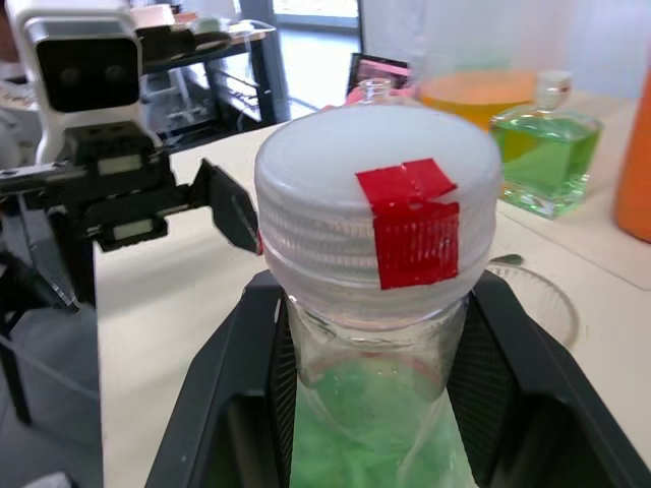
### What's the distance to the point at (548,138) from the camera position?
Approx. 14.4in.

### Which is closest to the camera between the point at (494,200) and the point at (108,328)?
The point at (494,200).

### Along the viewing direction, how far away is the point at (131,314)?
Approx. 13.6in.

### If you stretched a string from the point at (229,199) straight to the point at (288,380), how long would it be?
Approx. 4.8in.

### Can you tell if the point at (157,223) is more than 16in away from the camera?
No.

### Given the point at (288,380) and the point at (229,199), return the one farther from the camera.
The point at (229,199).

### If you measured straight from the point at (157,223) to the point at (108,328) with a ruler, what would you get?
Approx. 7.3in.

